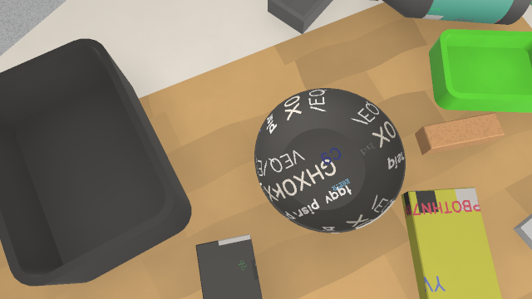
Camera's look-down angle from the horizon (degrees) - 72°
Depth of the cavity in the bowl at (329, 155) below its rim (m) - 0.035 meters
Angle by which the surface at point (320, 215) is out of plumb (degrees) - 52°
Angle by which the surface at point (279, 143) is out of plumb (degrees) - 51°
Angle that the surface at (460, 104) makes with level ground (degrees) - 90°
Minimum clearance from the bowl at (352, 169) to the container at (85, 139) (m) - 0.058 meters
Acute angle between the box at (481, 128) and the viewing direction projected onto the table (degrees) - 78°
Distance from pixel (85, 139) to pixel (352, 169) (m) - 0.231 meters
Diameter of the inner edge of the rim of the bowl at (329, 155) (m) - 0.112 meters
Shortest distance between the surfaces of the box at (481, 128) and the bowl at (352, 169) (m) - 0.033 meters
